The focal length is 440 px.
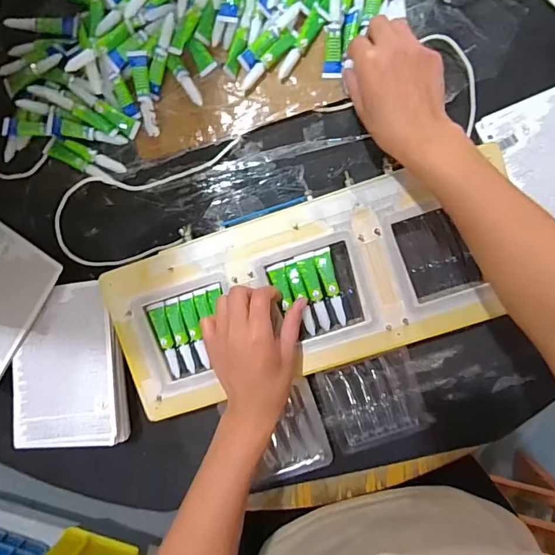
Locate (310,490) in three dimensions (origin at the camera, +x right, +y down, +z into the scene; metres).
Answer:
(0.039, 0.253, 0.517)

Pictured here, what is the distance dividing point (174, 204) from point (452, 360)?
35.3cm

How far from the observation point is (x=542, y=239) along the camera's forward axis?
1.091 ft

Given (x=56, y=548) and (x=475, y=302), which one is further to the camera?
(x=56, y=548)

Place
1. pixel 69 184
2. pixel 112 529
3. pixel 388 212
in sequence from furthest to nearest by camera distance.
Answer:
1. pixel 112 529
2. pixel 69 184
3. pixel 388 212

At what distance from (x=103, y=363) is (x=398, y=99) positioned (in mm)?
389

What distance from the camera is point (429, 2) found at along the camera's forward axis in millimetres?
460

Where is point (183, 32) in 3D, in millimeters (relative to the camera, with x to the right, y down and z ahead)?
(-95, -248, 455)

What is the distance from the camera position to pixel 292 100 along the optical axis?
47.2 centimetres

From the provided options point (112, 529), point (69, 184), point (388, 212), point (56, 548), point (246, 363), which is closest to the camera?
point (246, 363)

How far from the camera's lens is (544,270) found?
33.3 cm

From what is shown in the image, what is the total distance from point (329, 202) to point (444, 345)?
0.204m

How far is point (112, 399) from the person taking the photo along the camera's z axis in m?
0.470

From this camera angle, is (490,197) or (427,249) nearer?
(490,197)

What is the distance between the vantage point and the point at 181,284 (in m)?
0.459

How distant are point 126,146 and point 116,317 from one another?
186 millimetres

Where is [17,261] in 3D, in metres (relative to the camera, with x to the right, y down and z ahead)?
(-0.288, -0.017, 0.492)

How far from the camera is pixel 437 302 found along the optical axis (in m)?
0.449

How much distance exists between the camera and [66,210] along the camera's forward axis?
48.6cm

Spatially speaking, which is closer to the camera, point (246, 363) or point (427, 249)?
point (246, 363)

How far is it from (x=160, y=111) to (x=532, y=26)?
39.4cm

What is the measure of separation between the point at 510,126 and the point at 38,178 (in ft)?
1.665

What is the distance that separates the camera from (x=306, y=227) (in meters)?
0.451
